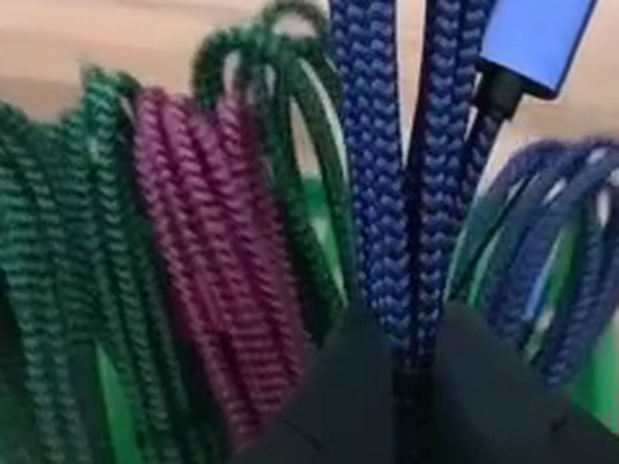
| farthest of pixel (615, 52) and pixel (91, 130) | pixel (615, 52) |
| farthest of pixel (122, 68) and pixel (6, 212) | pixel (122, 68) |
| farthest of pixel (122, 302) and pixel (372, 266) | pixel (122, 302) |
